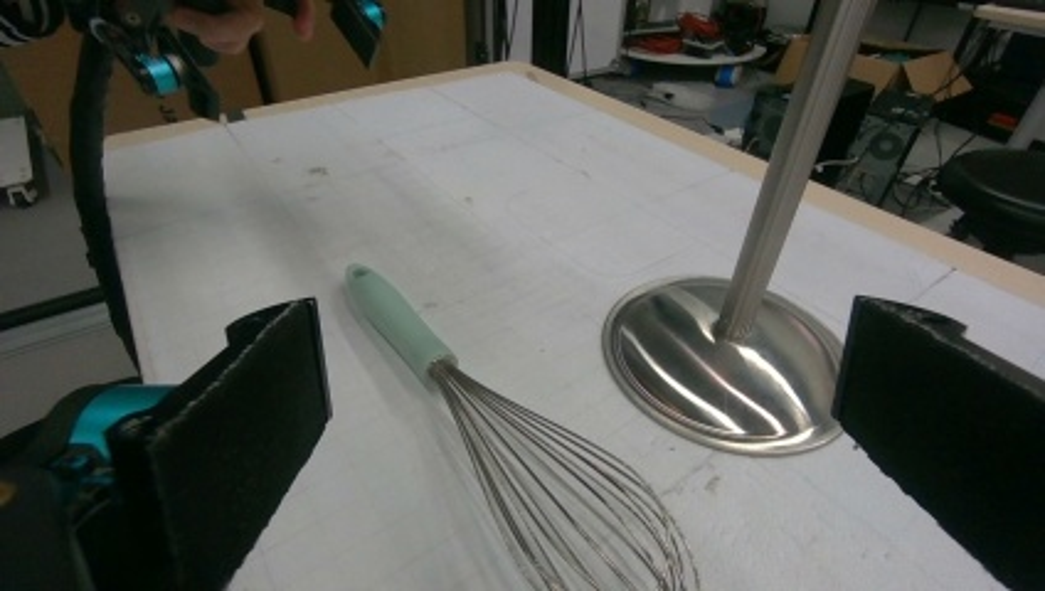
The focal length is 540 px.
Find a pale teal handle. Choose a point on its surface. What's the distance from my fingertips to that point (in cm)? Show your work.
Where the fingertips would meet: at (564, 326), depth ≈ 11.2 cm
Pale teal handle: at (383, 304), depth ≈ 32.1 cm
Forward = object depth - fingertip depth = 32.1 - 11.2 = 20.9 cm
Right of the fingertips ≈ -9.2 cm
Down from the fingertips ≈ -0.1 cm
Straight-line distance = √(forward² + right² + down²) = √(20.9² + (-9.2)² + (-0.1)²) = 22.8 cm
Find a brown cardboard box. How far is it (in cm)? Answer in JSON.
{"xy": [927, 75], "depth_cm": 213.2}
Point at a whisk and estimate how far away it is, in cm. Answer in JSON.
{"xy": [585, 523], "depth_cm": 23.6}
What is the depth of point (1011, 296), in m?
0.364
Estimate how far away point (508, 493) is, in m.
0.247
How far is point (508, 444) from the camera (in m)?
0.265
